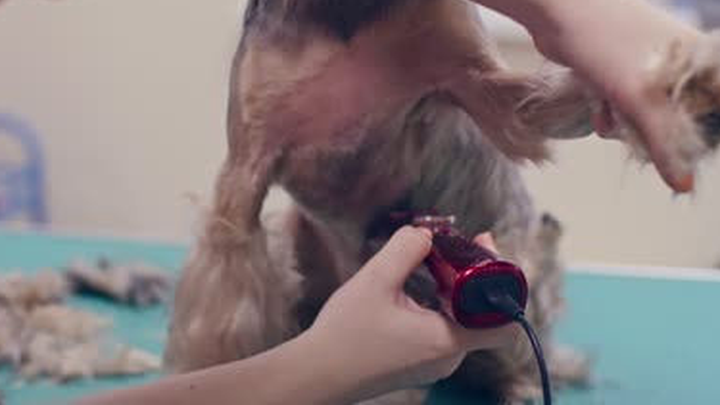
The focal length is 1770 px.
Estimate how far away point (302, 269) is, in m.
1.464
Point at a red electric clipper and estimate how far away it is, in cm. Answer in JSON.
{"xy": [469, 275], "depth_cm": 121.1}
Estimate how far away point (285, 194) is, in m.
1.413
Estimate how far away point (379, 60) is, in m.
1.351
